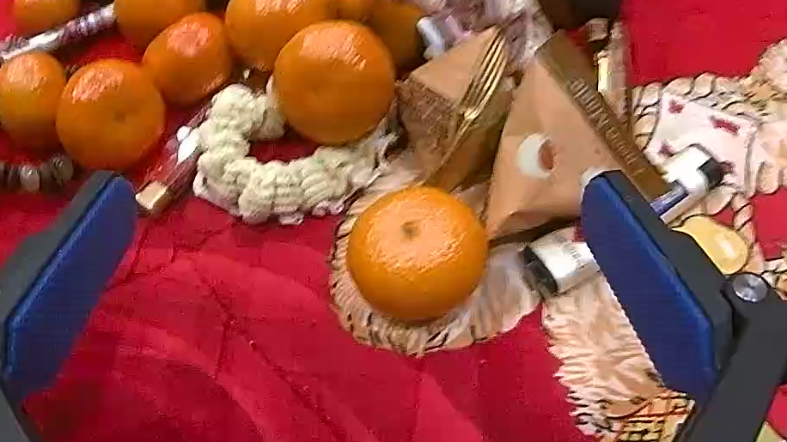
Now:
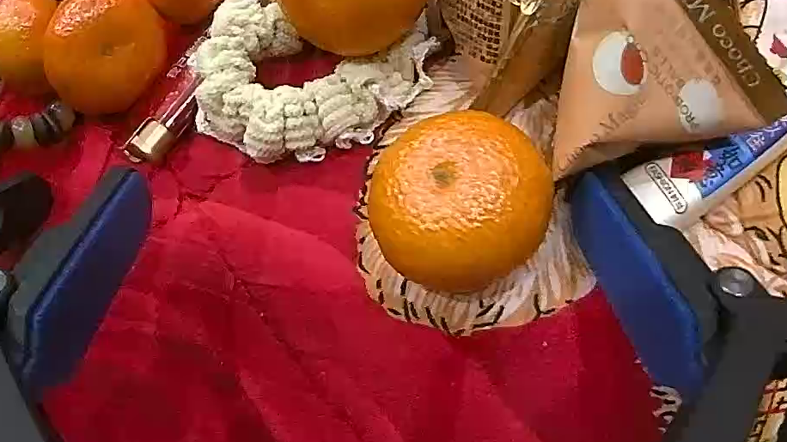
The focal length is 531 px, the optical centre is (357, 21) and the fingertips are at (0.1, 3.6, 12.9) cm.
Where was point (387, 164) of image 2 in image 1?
[365, 221]
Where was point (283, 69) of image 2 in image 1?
[268, 148]
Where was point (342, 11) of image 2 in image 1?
[329, 108]
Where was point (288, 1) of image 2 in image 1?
[285, 96]
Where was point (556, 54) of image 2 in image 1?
[488, 150]
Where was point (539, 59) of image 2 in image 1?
[474, 154]
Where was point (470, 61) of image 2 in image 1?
[420, 153]
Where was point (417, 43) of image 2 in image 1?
[379, 137]
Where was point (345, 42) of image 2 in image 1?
[328, 132]
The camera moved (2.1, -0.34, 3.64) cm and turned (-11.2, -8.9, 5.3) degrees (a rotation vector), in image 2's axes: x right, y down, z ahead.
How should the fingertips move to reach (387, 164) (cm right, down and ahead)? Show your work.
Match in image 1: (365, 221)
Lens distortion: small
With the camera's turn undone = (365, 221) rotated by (11.2, 8.9, -5.3) degrees = (459, 106)
Shift in x = 459 - 387 = 72 px
Pixels from centre = 459 - 357 = 102 px
Depth = (focal length × move right - pixels from centre × move ahead) / shift = (531 × 2.1 - 102 × 3.64) / 72 = (1115.1 - 371.28) / 72 = 743.82 / 72 = 10.3 cm
Right of the camera = (x - centre x) × depth / focal length = (387 - 357) × 10.3 / 531 = 0.6 cm
Down from the camera = (y - centre y) × depth / focal length = (164 - 21) × 10.3 / 531 = 2.8 cm
From the fingertips = (right, down, depth) - fingertips = (0.6, 2.8, 10.3) - (0.1, 3.6, 12.9) = (0.5, -0.8, -2.6) cm
Is that point where the fingertips would close? maybe
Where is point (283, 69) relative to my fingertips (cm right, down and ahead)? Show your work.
Match in image 1: (268, 148)
Lens distortion: small
With the camera's turn undone = (268, 148) rotated by (11.2, 8.9, -5.3) degrees = (360, 45)
Shift in x = 360 - 283 = 77 px
Pixels from centre = 360 - 357 = 3 px
Depth = (focal length × move right - pixels from centre × move ahead) / shift = (531 × 2.1 - 3 × 3.64) / 77 = (1115.1 - 10.92) / 77 = 1104.18 / 77 = 14.3 cm
Right of the camera = (x - centre x) × depth / focal length = (283 - 357) × 14.3 / 531 = -2.0 cm
Down from the camera = (y - centre y) × depth / focal length = (69 - 21) × 14.3 / 531 = 1.3 cm
From the fingertips = (right, down, depth) - fingertips = (-2.0, 1.3, 14.3) - (0.1, 3.6, 12.9) = (-2.1, -2.3, 1.4) cm
Is that point where the fingertips would close? no
